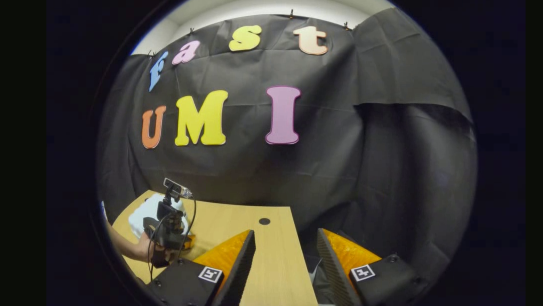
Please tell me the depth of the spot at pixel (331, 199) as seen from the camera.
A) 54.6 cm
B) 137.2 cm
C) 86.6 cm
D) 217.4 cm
C)

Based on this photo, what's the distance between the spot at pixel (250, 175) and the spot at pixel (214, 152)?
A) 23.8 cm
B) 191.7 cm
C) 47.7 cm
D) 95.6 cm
A)

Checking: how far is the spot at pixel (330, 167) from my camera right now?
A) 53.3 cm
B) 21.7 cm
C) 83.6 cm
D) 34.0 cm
C)

